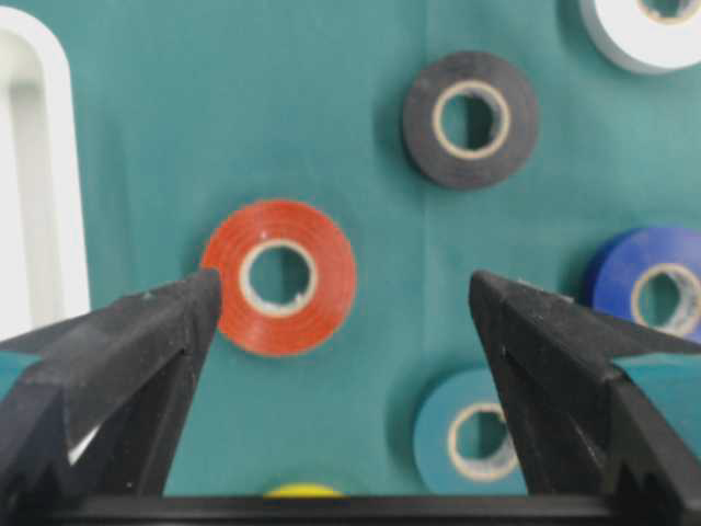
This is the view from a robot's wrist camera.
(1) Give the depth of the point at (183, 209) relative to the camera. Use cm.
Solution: 35.2 cm
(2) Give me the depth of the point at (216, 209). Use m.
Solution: 0.353 m
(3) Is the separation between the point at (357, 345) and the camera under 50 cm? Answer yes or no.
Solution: Yes
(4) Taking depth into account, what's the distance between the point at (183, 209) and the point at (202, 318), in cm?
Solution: 21.4 cm
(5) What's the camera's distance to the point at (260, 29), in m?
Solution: 0.351 m
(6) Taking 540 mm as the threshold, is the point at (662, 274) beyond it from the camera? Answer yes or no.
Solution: No
